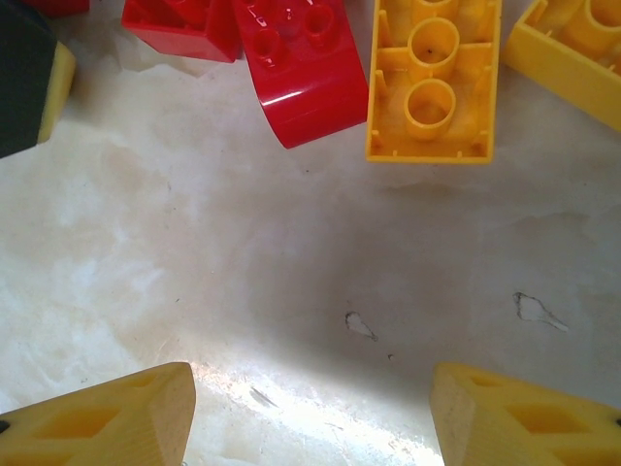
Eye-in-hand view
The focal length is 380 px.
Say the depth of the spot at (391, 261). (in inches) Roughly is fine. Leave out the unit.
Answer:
5
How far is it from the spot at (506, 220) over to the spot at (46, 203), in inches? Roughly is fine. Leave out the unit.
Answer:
7
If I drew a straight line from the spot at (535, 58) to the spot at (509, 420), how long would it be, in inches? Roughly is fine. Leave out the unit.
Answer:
3
